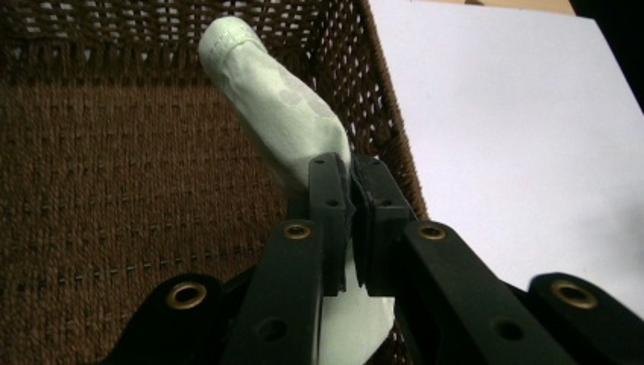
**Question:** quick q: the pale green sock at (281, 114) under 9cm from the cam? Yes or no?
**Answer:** No.

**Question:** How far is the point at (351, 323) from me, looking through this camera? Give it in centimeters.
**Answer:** About 10.5cm from the camera.

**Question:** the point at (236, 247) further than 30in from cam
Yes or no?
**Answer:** No.

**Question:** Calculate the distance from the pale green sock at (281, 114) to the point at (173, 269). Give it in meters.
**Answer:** ~0.184m

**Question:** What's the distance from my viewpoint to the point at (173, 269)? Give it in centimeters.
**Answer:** 24.2cm from the camera.

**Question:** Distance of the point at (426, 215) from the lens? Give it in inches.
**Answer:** 7.5in or so.

